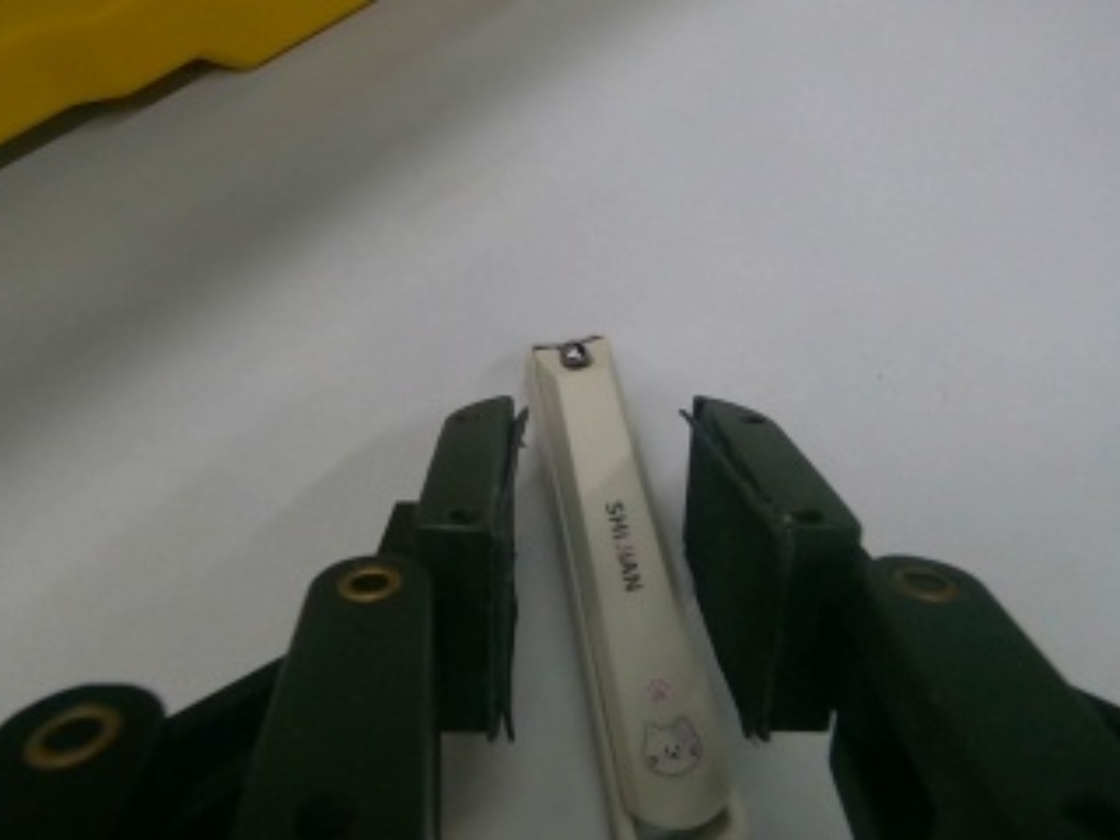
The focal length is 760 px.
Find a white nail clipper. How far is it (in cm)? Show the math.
Location: (624, 596)
Edge pixels: (575, 604), (675, 585)
Apparent size = √((675 - 575)² + (604 - 585)²) = 102 px
Physical size ≈ 1.4 cm
Distance = focal length · physical size / apparent size = 760 · 1.4 / 102 = 10.4 cm
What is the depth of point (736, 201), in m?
0.139
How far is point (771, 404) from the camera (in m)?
0.121
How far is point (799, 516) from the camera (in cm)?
7.2
